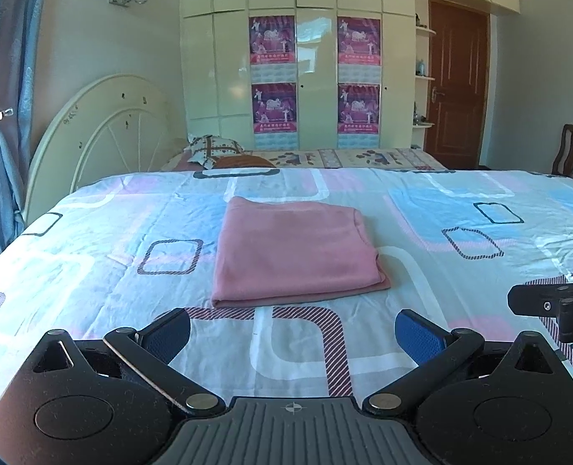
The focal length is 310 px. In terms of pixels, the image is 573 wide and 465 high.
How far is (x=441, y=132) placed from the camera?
3137 millimetres

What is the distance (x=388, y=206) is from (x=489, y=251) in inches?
9.83

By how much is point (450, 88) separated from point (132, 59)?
3.133 metres

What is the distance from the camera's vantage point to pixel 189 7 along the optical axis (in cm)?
206.7

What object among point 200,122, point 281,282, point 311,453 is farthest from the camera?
point 200,122

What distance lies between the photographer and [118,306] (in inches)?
15.69

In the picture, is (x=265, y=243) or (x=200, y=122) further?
(x=200, y=122)

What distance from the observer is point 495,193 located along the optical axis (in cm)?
72.3

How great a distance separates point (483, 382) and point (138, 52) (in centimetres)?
210.3

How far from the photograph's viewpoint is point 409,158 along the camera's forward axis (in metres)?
2.007

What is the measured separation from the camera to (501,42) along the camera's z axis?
97.47 inches

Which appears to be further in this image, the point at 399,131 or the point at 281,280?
the point at 399,131

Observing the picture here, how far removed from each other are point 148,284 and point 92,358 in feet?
1.312

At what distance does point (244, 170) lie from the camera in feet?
2.935

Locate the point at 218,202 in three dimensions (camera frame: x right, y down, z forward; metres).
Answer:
(-0.156, -0.070, 0.708)

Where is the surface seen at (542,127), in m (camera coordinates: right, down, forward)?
(2.497, -1.048, 2.181)

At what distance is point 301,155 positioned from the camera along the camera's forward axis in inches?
82.75
